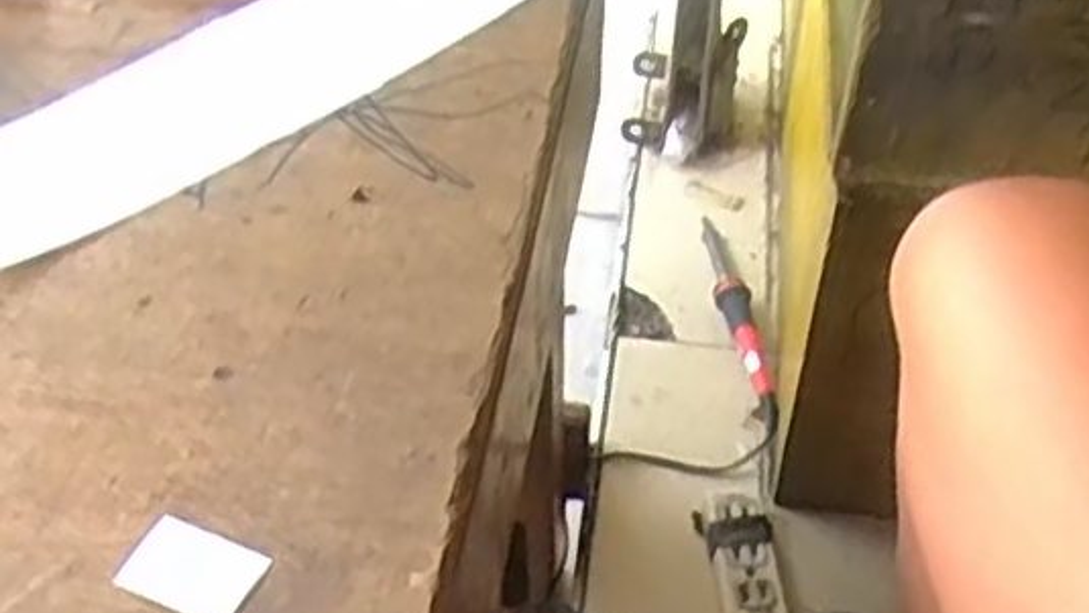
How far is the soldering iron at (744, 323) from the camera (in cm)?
101.5
